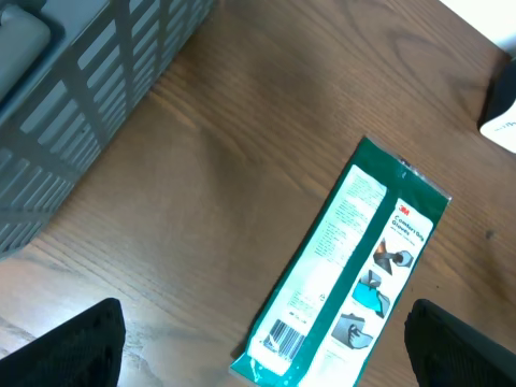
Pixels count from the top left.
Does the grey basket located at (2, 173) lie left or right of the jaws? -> left
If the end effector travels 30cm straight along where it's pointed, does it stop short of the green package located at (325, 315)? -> No.
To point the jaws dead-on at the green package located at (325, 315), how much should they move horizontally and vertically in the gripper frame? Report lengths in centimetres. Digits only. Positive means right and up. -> [+6.3, -21.0]
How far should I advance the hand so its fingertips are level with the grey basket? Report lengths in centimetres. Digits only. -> 6.4
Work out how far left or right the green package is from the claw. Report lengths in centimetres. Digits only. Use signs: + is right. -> +6.3
